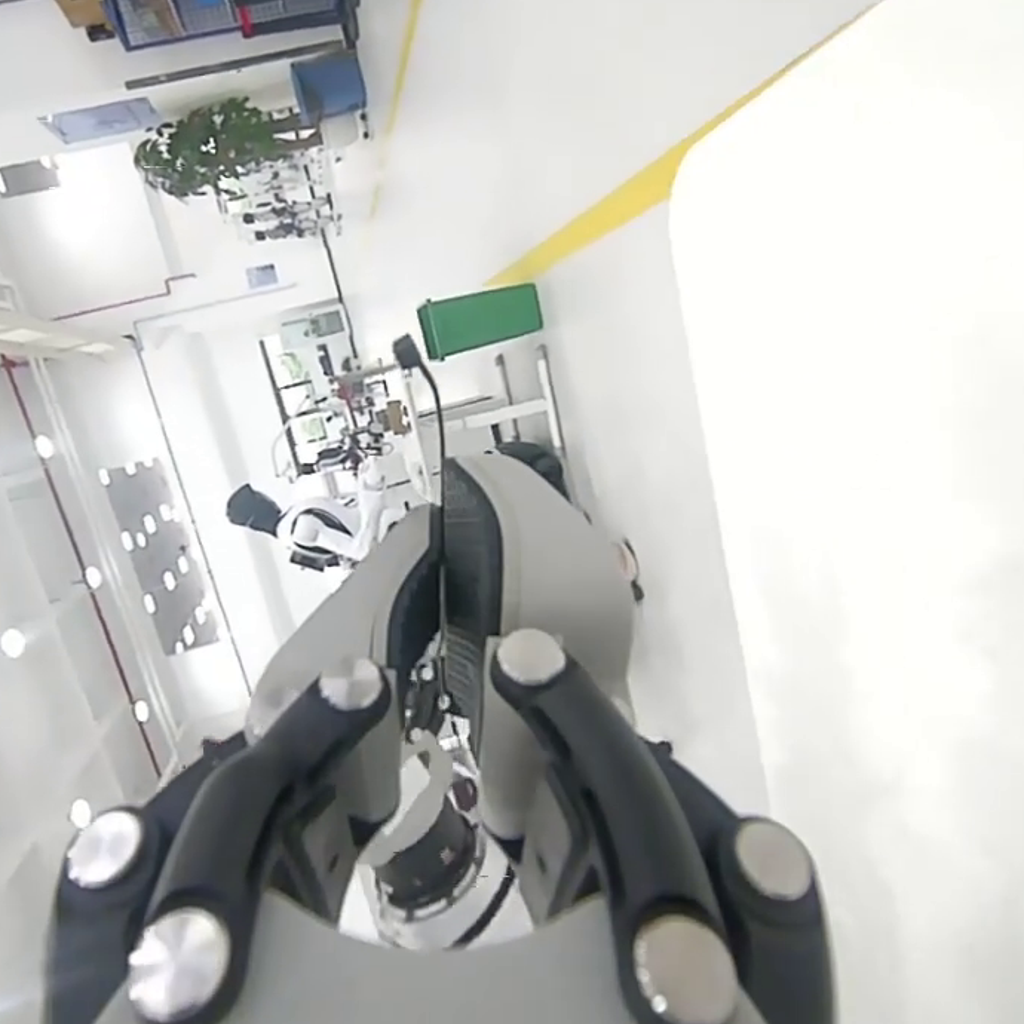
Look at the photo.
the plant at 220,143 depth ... 5.176 m.
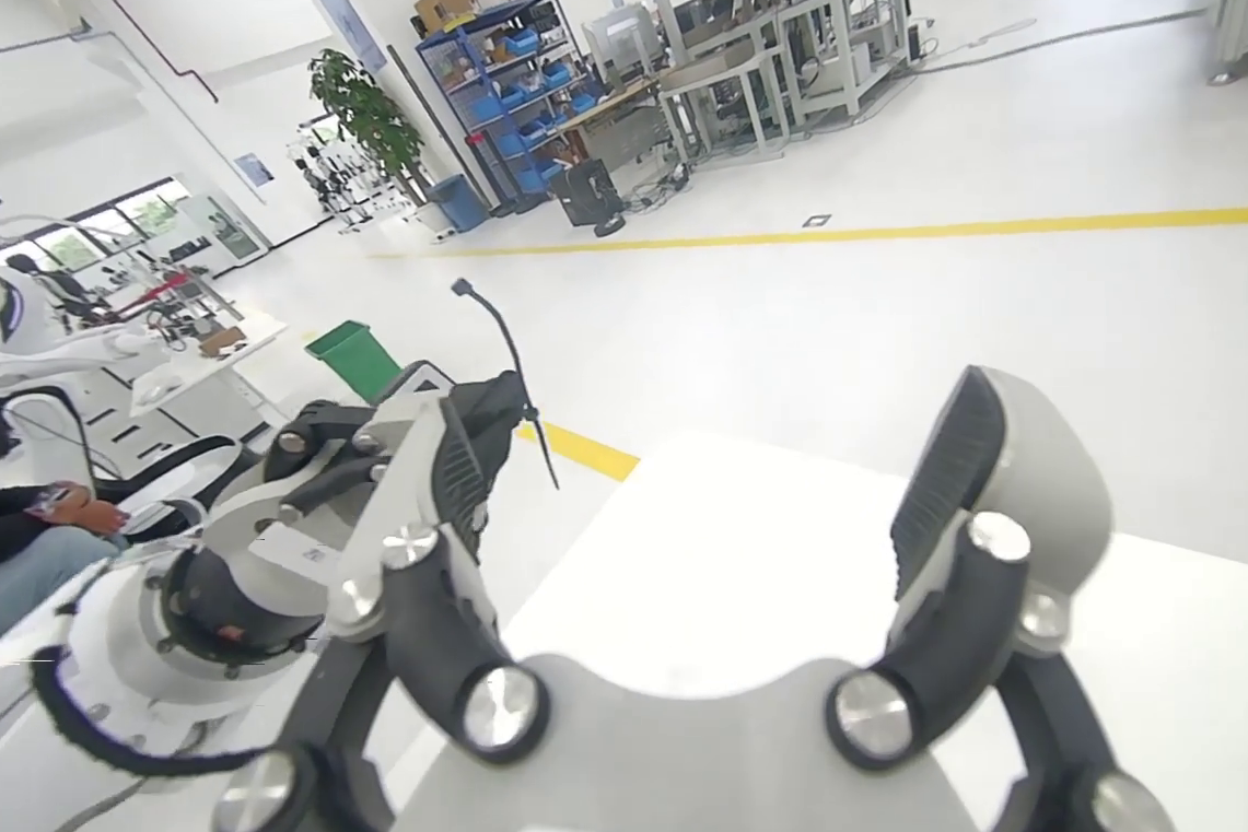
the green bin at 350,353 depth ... 2.248 m.
